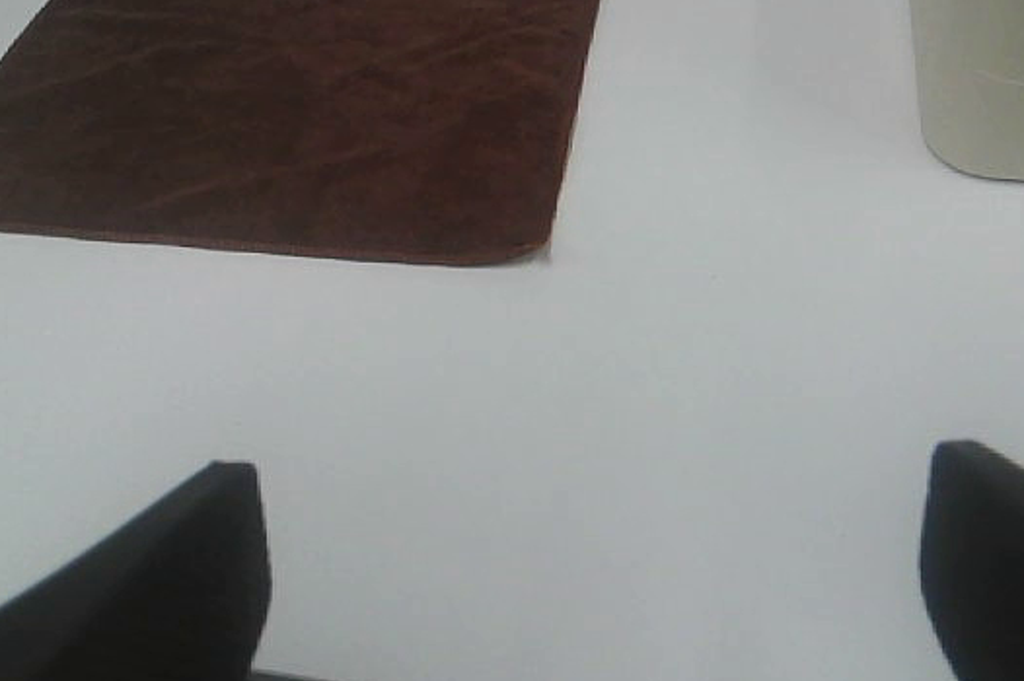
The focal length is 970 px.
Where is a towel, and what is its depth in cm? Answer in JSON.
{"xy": [292, 51], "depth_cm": 54.8}
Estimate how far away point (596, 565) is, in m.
0.363
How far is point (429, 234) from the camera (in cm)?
46.5
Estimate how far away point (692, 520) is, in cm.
37.2
